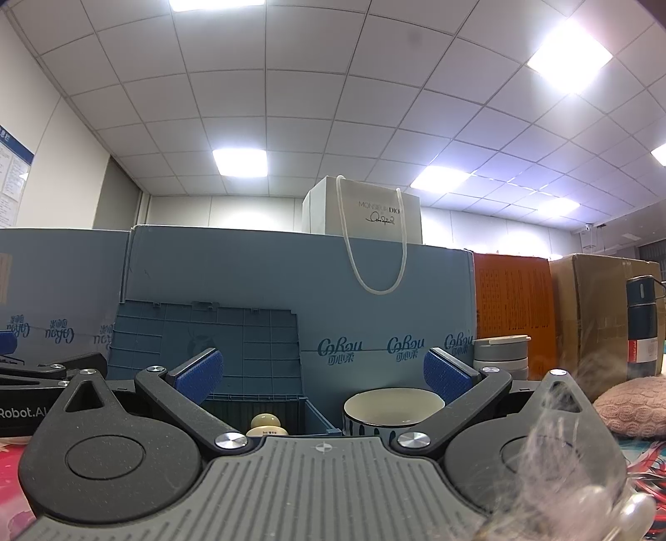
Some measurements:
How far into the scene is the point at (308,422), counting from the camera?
0.267 metres.

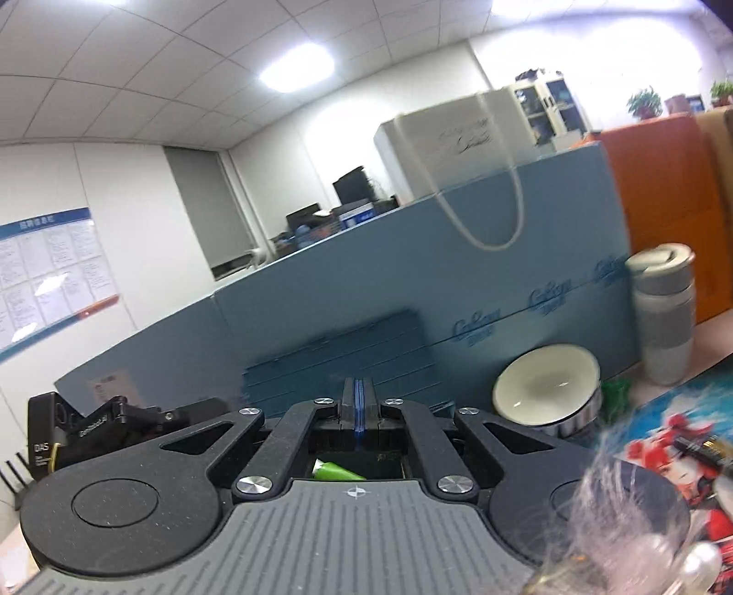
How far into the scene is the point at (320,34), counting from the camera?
2.169 metres.

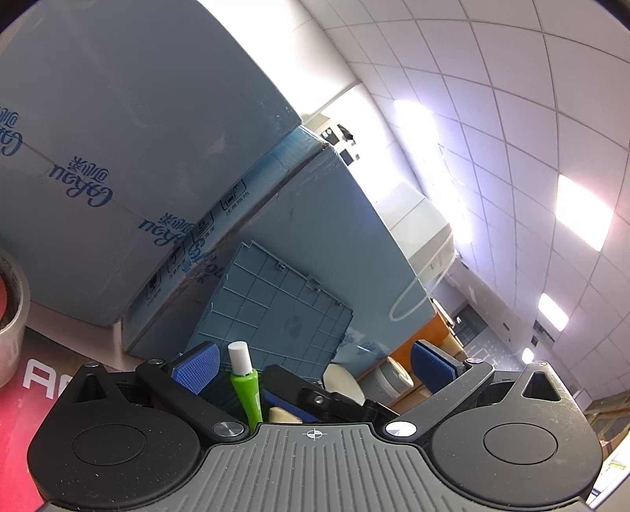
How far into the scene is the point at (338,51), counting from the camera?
3.099 metres.

